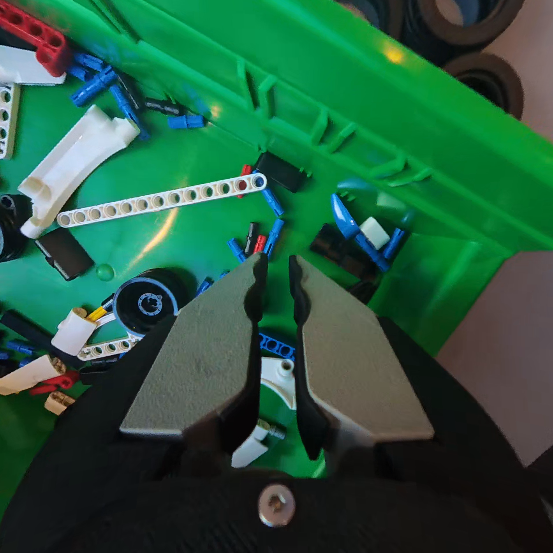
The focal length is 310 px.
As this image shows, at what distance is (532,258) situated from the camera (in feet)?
0.538

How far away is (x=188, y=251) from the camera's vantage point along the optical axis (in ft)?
0.539

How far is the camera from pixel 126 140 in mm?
140

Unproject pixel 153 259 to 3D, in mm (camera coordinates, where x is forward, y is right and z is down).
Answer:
(165, -64, -9)

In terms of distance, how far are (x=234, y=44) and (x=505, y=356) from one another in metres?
0.200

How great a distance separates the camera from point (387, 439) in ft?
0.204

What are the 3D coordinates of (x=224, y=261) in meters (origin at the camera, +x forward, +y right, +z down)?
(0.166, -0.027, -0.008)

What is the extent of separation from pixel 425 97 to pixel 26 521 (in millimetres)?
99

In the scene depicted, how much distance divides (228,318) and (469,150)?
7.2 centimetres

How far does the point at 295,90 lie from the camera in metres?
0.078

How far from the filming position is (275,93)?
0.280 ft

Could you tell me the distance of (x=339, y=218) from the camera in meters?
0.153

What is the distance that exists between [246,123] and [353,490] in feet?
0.394

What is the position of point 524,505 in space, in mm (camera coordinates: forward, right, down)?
(52, 42, 39)

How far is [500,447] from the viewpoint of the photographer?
0.197ft

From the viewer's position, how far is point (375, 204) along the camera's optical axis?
14.2 cm
